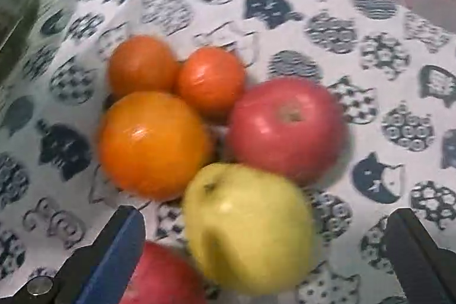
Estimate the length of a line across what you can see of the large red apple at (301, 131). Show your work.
True size: about 6.6 cm
Opposite edges: (234, 106), (342, 146)
Apparent size = sqrt((342 - 234)^2 + (146 - 106)^2) = 115 px
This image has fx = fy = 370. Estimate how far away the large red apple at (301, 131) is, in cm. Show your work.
Distance from the camera = focal length * true size / apparent size = 370 * 6.6 / 115 = 21.2 cm
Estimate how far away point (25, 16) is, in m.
0.230
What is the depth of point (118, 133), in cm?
18.4
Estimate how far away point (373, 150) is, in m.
0.254
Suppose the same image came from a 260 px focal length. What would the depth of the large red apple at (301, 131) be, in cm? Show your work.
Distance from the camera = focal length * true size / apparent size = 260 * 6.6 / 115 = 14.9 cm
